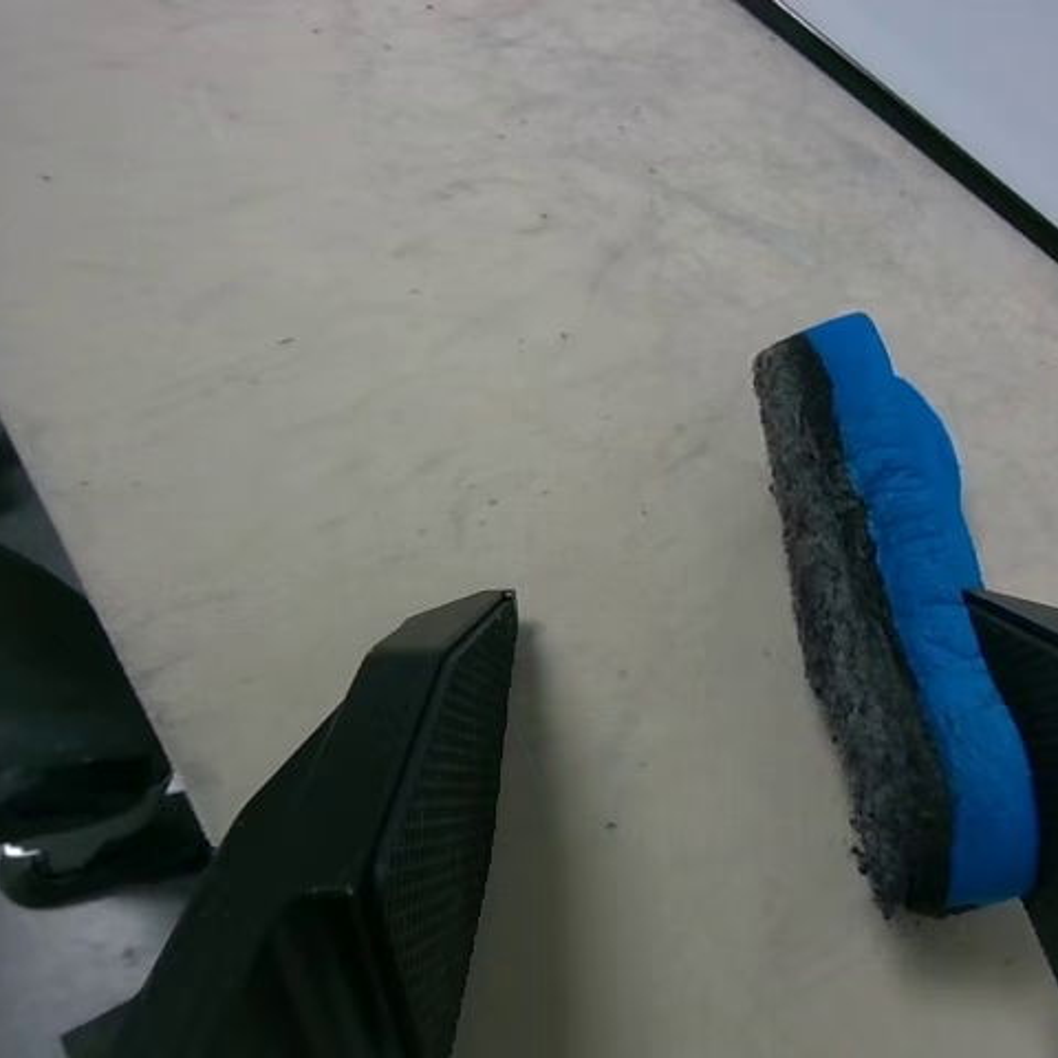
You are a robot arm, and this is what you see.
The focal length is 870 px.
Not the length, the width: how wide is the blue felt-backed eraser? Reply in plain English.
Approximately 0.019 meters.
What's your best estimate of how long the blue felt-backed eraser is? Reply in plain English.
Probably 0.071 meters.
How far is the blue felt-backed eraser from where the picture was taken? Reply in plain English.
It's roughly 0.093 meters from the lens.
